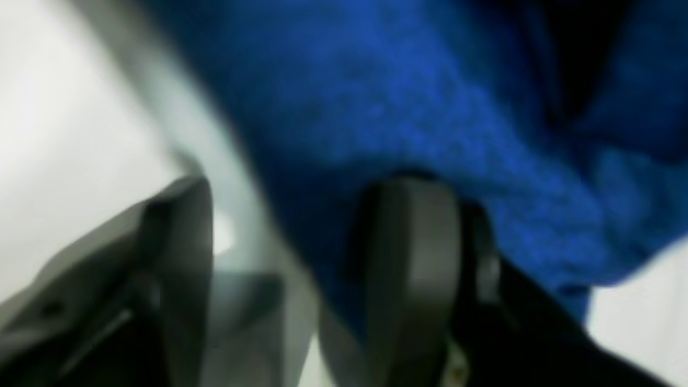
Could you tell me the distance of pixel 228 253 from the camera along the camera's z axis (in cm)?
12.2

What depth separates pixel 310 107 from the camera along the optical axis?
117 mm

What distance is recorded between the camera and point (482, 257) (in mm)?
87

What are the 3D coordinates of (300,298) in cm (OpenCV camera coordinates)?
(-1.0, 2.4, 13.5)

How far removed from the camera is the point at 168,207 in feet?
0.301

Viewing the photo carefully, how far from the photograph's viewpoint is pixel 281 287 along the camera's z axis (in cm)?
13.2

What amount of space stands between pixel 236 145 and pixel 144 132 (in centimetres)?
1.8

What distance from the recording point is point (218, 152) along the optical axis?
0.122 metres

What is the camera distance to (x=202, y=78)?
11.9 centimetres

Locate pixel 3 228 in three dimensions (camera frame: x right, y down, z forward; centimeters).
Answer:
(-5.7, 0.6, 9.7)

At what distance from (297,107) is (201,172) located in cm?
2.4

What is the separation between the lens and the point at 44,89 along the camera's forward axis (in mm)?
102

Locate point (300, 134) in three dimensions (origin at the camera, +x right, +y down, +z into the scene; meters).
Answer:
(-0.009, -0.011, 0.117)

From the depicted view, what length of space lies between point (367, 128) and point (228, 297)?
0.045 meters

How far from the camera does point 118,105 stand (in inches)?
4.37
